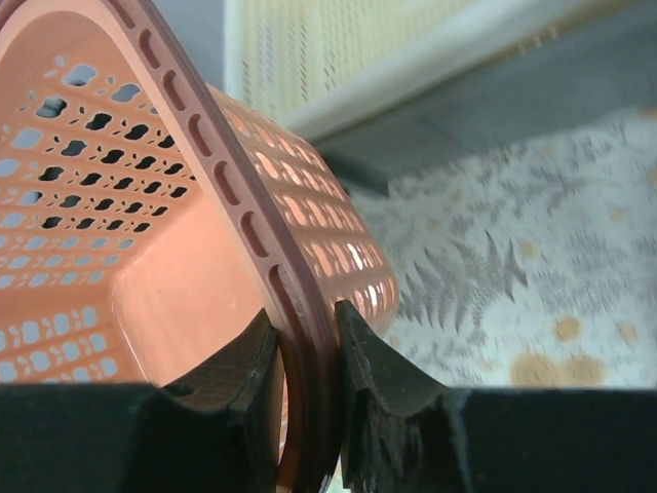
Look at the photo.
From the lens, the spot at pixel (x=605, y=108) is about 38 cm away.
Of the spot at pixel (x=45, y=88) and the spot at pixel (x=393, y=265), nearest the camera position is the spot at pixel (x=45, y=88).
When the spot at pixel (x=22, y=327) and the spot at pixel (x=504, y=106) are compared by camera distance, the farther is the spot at pixel (x=504, y=106).
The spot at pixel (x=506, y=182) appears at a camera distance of 46 cm.
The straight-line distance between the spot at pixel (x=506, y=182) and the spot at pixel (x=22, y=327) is 44 cm.
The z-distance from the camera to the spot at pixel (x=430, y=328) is 49 cm.
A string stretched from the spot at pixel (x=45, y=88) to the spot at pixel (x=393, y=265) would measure 41 cm.
